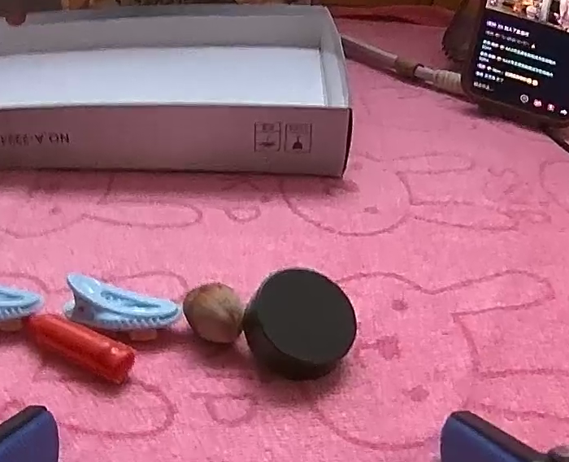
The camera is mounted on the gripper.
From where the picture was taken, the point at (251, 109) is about 272 mm away.
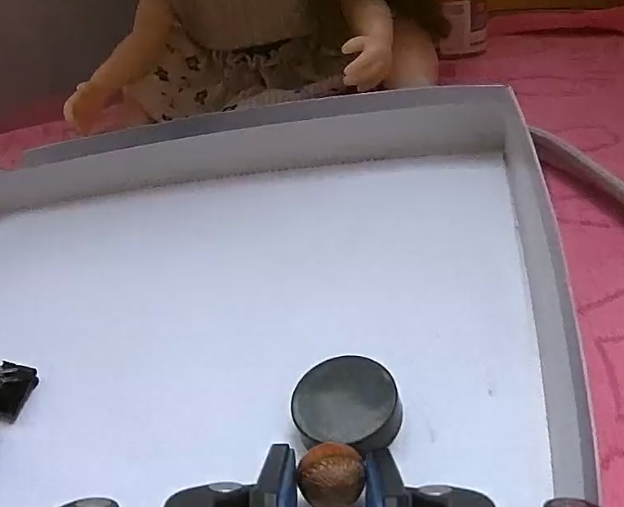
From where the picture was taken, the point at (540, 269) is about 194 mm away.
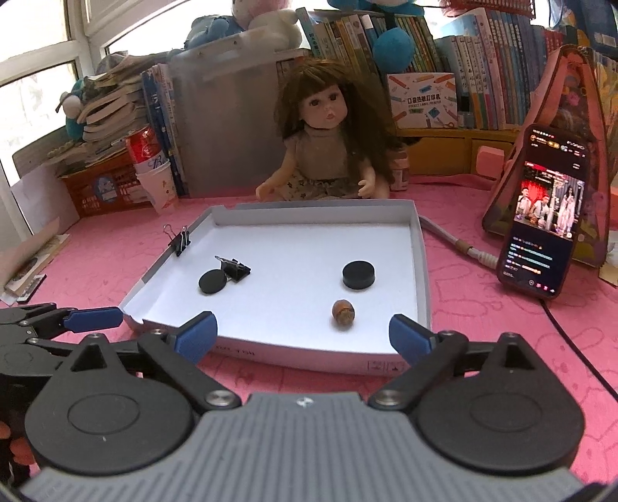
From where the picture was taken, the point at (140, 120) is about 494 mm away.
